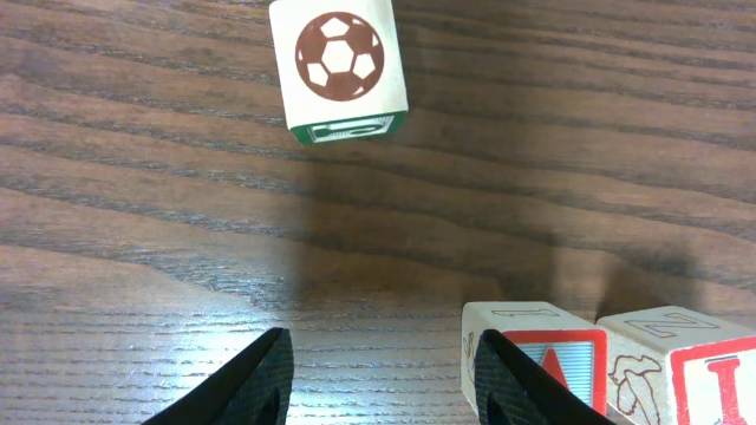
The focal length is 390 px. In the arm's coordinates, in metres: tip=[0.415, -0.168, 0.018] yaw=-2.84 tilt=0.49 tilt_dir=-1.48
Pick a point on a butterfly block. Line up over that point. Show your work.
Butterfly block: pixel (560, 340)
Going straight down, the gripper lands at: (368, 320)
Error right in the image ≈ 0.046 m
Error up in the image ≈ 0.001 m
Image right, in the arm's axes = (cos(yaw), sin(yaw)) = (cos(-2.84), sin(-2.84)) = (-0.955, -0.297)
Image up, in the arm's axes = (-sin(yaw), cos(yaw)) = (0.297, -0.955)
Move = error right · image right + error up · image up = 0.046 · (-0.955, -0.297) + 0.001 · (0.297, -0.955) = (-0.044, -0.015) m
New position = tip + move = (0.415, -0.168) + (-0.044, -0.015) = (0.371, -0.183) m
Length of the move = √((-0.044)² + (-0.015)²) = 0.046 m
Lined up to begin with (within 0.02 m)? 0.046 ≥ 0.02, so no
